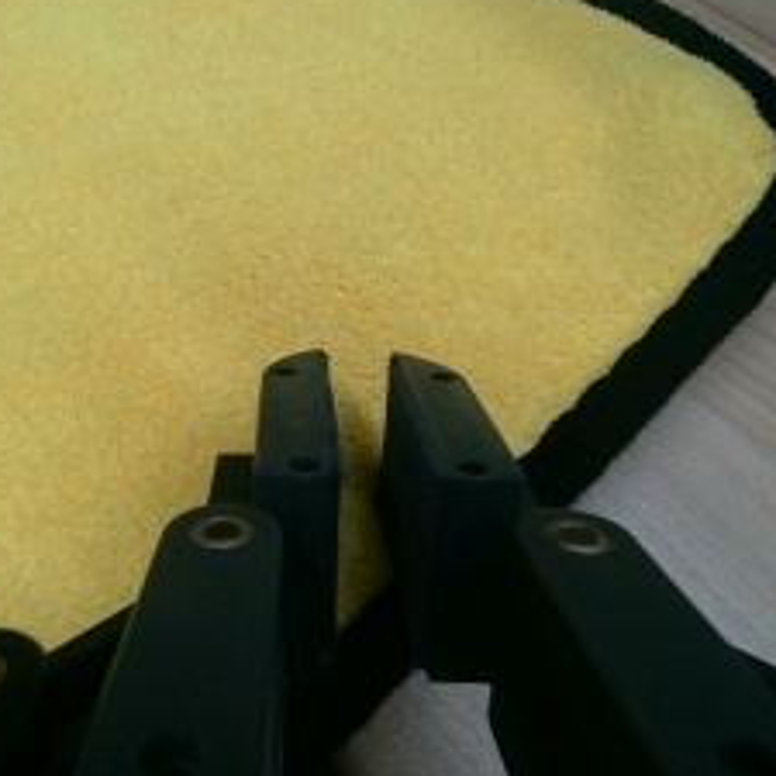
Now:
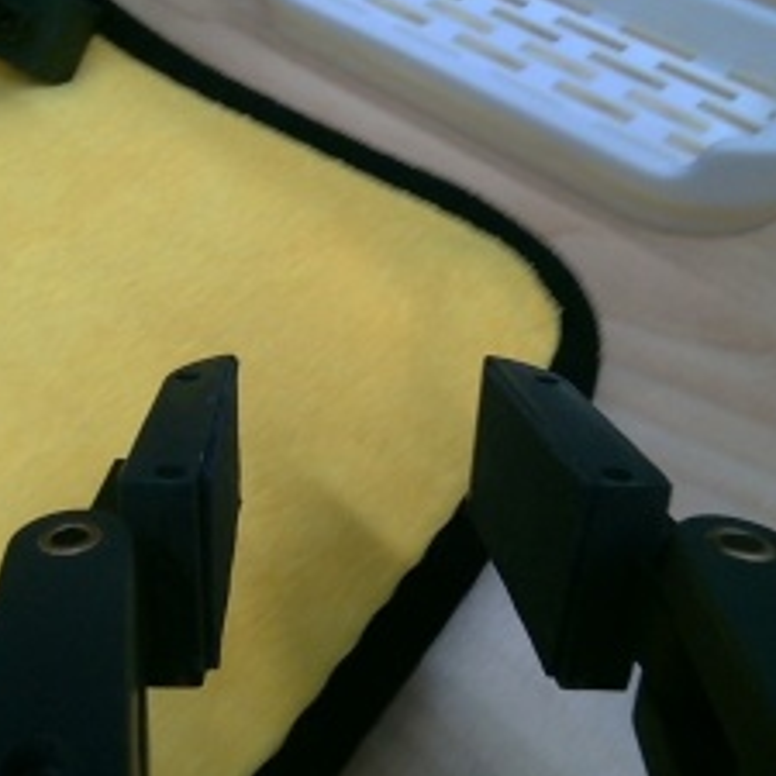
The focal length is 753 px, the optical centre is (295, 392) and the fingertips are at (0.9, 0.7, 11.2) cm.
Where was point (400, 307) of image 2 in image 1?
[594, 127]
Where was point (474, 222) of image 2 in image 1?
[683, 47]
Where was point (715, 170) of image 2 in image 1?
out of view
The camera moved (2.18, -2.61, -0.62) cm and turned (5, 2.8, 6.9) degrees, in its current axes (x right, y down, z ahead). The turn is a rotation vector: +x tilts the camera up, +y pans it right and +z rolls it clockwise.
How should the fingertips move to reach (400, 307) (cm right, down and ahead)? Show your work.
In image 1: (594, 127)
Lens distortion: small
Corrected for the turn = (594, 127) rotated by (-5, -2.8, -6.9) degrees = (516, 172)
Disparity in y = 172 - 307 = -135 px
Pixels from centre = 172 - 392 = -220 px
Depth = (focal length * move down - pixels from centre * move ahead) / disparity = (753 * (-2.61) - (-220) * (-0.62)) / (-135) = (-1965.33 - 136.4) / (-135) = -2101.73 / (-135) = 15.6 cm
Right of the camera = (x - centre x) * depth / focal length = (400 - 295) * 15.6 / 753 = 2.2 cm
Down from the camera = (y - centre y) * depth / focal length = (307 - 392) * 15.6 / 753 = -1.8 cm
Offset = (right, down, depth) - fingertips = (2.2, -1.8, 15.6) - (0.9, 0.7, 11.2) = (1.3, -2.5, 4.4) cm
If I closed now, would that point be between the fingertips? no
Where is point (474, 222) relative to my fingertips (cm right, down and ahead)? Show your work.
In image 1: (683, 47)
Lens distortion: small
Corrected for the turn = (683, 47) rotated by (-5, -2.8, -6.9) degrees = (587, 91)
Disparity in y = 91 - 222 = -131 px
Pixels from centre = 91 - 392 = -301 px
Depth = (focal length * move down - pixels from centre * move ahead) / disparity = (753 * (-2.61) - (-301) * (-0.62)) / (-131) = (-1965.33 - 186.62) / (-131) = -2151.95 / (-131) = 16.4 cm
Right of the camera = (x - centre x) * depth / focal length = (474 - 295) * 16.4 / 753 = 3.9 cm
Down from the camera = (y - centre y) * depth / focal length = (222 - 392) * 16.4 / 753 = -3.7 cm
Offset = (right, down, depth) - fingertips = (3.9, -3.7, 16.4) - (0.9, 0.7, 11.2) = (3.0, -4.4, 5.2) cm
If I closed now, would that point be between the fingertips? no
